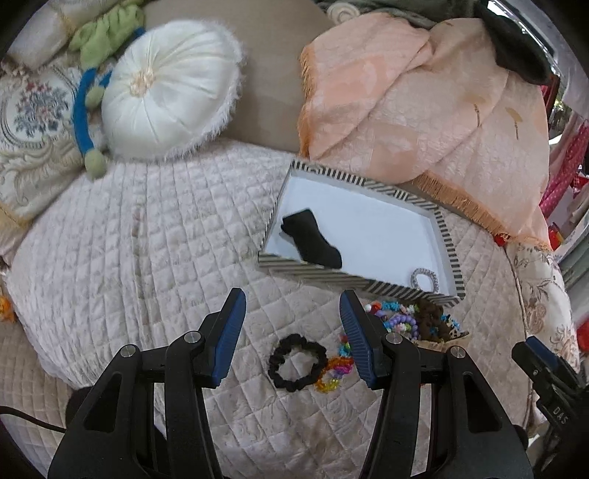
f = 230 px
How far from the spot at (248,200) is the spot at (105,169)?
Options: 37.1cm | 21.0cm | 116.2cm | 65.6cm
37.1cm
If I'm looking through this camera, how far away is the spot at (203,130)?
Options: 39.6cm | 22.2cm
39.6cm
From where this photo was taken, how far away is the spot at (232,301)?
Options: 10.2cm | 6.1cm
10.2cm
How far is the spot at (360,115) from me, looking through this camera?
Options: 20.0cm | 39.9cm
39.9cm
